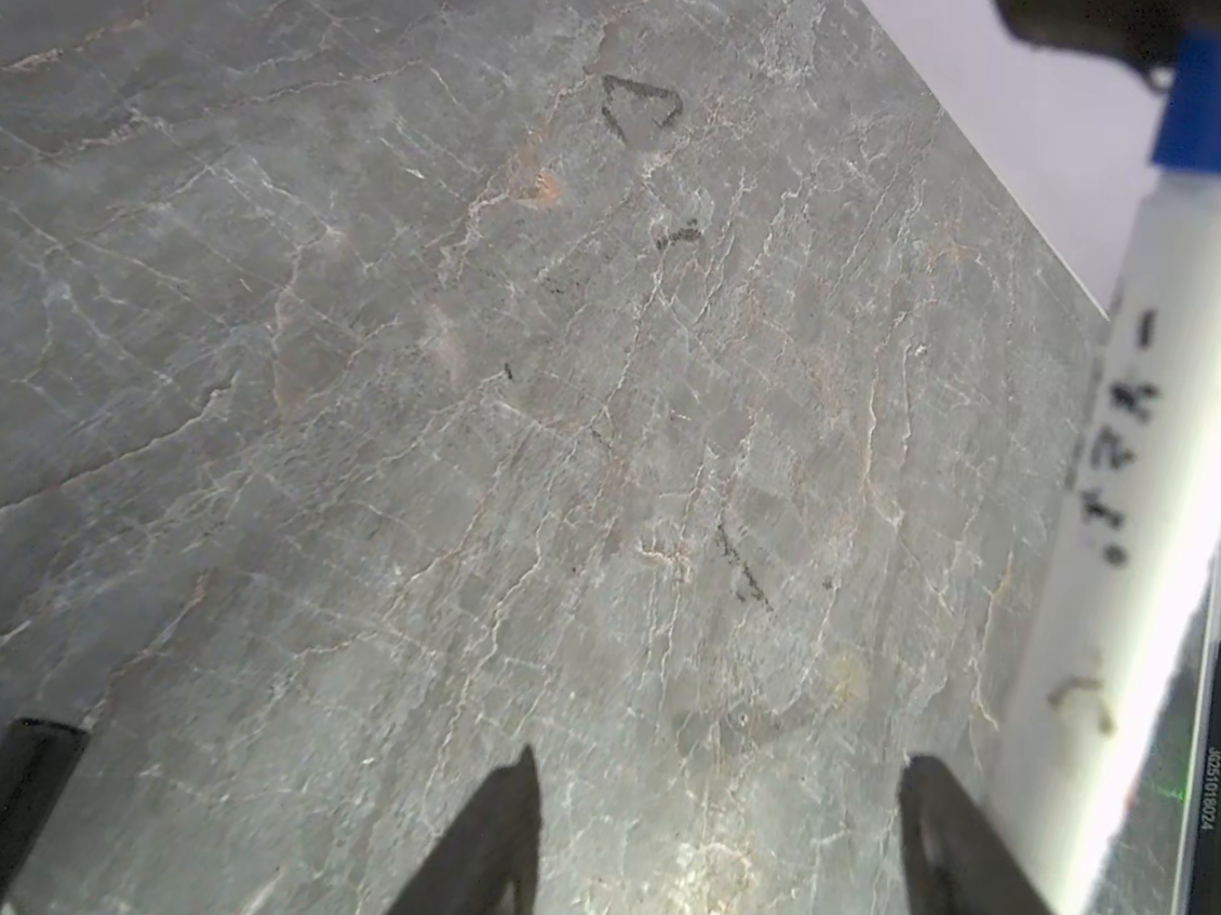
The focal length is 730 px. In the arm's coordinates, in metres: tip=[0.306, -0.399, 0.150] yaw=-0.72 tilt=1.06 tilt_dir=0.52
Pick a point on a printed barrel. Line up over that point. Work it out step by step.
Printed barrel: at (1161, 484)
Where the gripper would land: (448, 825)
Offset right in the picture ≈ 0.009 m
Offset up in the picture ≈ 0.023 m
Picture right, in the arm's axes = (cos(yaw), sin(yaw)) = (cos(-0.72), sin(-0.72)) = (0.752, -0.659)
Picture up, in the arm's axes = (-sin(yaw), cos(yaw)) = (0.659, 0.752)
Move = offset right × picture right + offset up × picture up = 0.009 × (0.752, -0.659) + 0.023 × (0.659, 0.752) = (0.022, 0.011) m
New position = tip + move = (0.306, -0.399) + (0.022, 0.011) = (0.328, -0.388) m
Distance to move = √(0.022² + 0.011²) = 0.025 m
Lined up already (within 0.02 m)? 0.025 ≥ 0.02, so no
